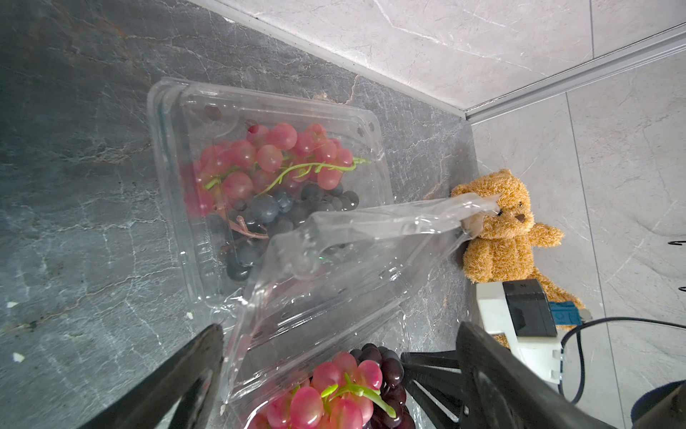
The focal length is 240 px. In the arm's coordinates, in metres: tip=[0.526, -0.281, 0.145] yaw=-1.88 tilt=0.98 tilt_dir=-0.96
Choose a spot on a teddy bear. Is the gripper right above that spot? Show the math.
Teddy bear: pixel (498, 255)
Going straight down, the gripper lands at: (235, 307)
Offset right in the image ≈ 0.443 m
Offset up in the image ≈ 0.049 m
Image right, in the arm's axes = (cos(yaw), sin(yaw)) = (cos(-1.88), sin(-1.88)) = (-0.304, -0.953)
Image up, in the arm's axes = (-sin(yaw), cos(yaw)) = (0.953, -0.304)
Move = offset right × image right + offset up × image up = 0.443 × (-0.304, -0.953) + 0.049 × (0.953, -0.304) = (-0.088, -0.437) m
New position = tip + move = (0.526, -0.281) + (-0.088, -0.437) = (0.438, -0.718) m
Length of the move = √((-0.088)² + (-0.437)²) = 0.446 m
Lined up (within 0.02 m)? 0.446 ≥ 0.02, so no
